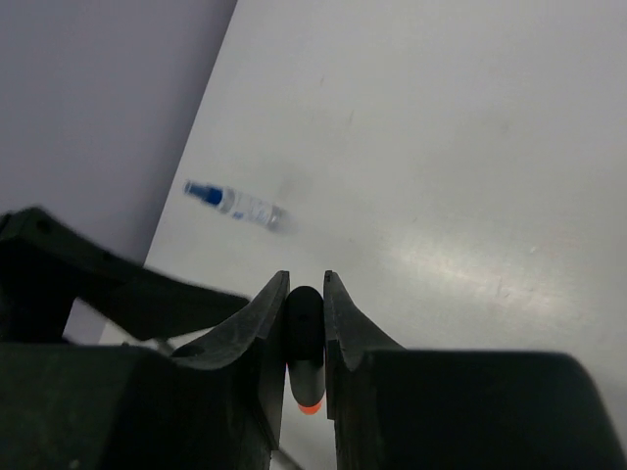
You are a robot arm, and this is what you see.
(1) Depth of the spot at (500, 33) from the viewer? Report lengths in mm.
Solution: ~366 mm
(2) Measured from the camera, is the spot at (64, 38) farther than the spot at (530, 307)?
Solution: yes
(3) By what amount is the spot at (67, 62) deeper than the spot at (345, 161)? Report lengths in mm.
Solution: ~144 mm
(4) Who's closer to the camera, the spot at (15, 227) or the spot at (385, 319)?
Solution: the spot at (15, 227)
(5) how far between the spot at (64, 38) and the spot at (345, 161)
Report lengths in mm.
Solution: ~496 mm
